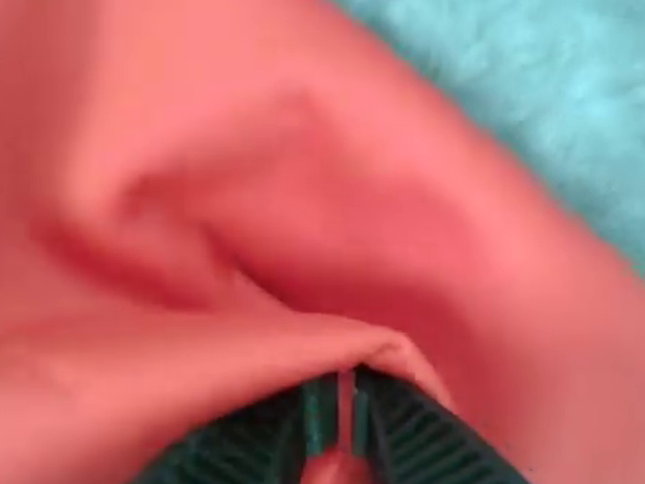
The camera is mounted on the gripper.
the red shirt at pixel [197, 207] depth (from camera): 13.1 cm
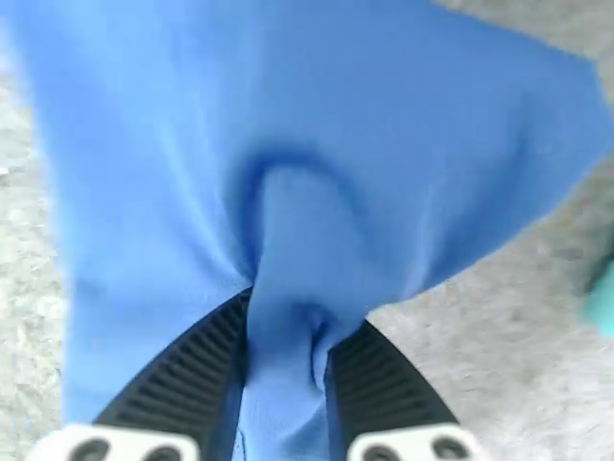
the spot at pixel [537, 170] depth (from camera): 15.0 cm
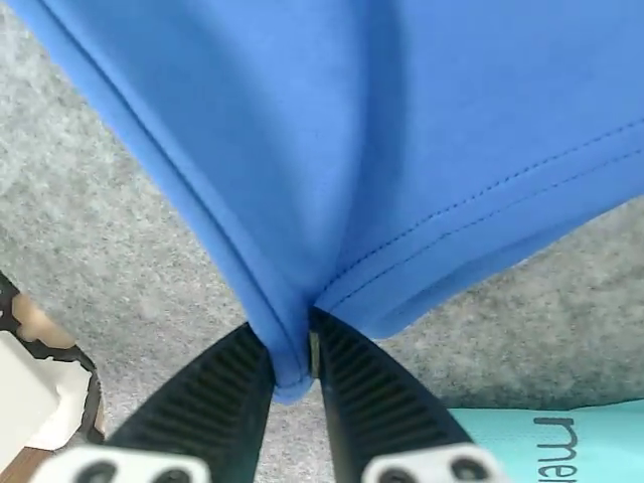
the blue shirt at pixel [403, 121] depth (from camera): 12.6 cm
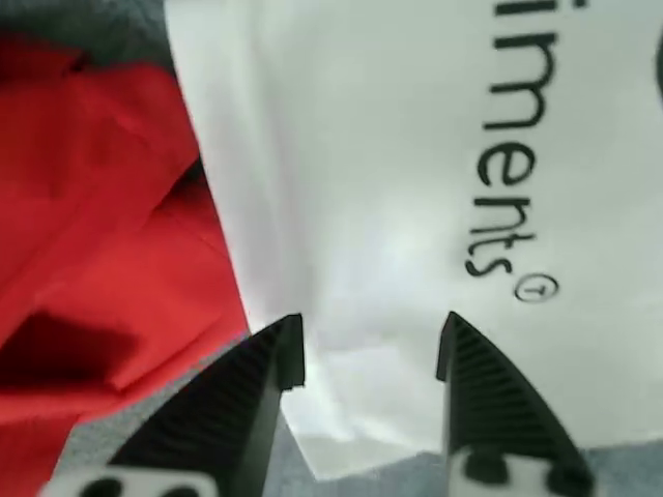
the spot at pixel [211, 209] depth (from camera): 11.4 cm
